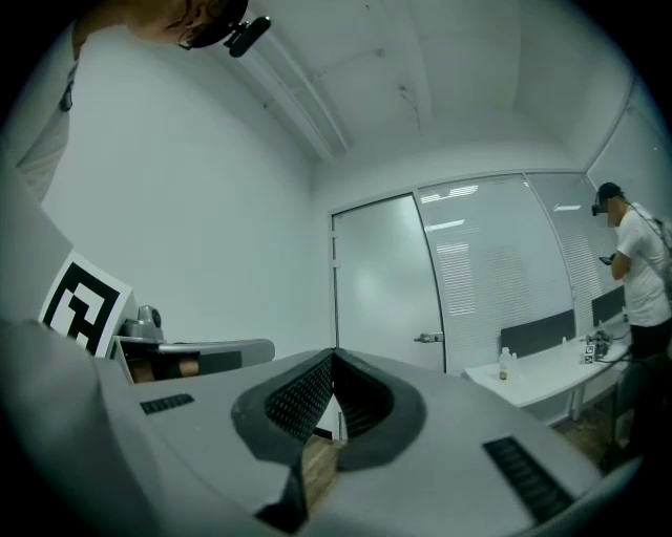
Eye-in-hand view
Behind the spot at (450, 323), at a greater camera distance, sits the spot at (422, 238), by 0.9 ft.
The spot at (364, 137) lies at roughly 6.2 ft from the camera.
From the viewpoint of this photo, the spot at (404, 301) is 4.1 ft away.
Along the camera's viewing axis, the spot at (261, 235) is 3.9 ft out.
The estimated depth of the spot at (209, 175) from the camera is 2.7 ft.
